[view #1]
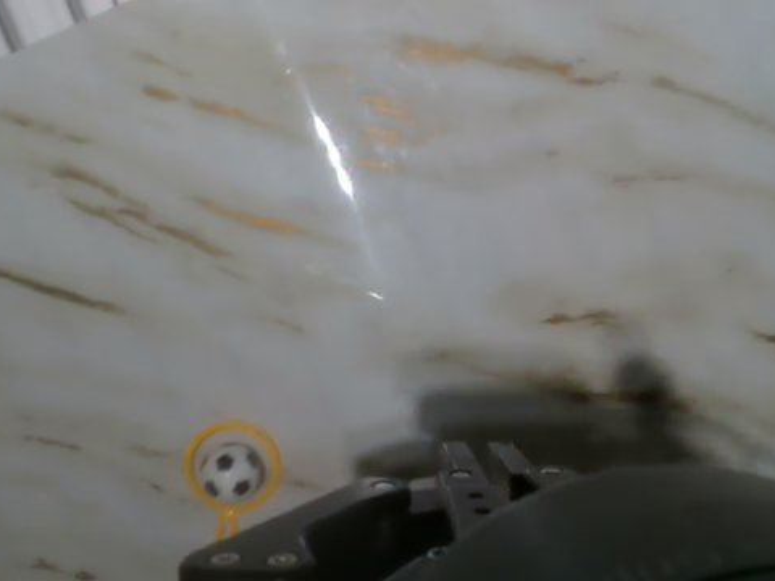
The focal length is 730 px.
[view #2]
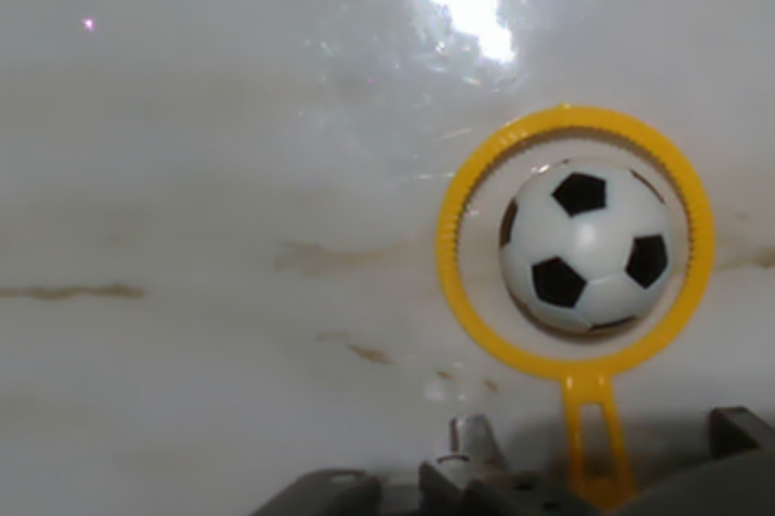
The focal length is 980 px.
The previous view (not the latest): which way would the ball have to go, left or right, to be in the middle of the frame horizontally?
right
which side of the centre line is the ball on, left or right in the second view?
right
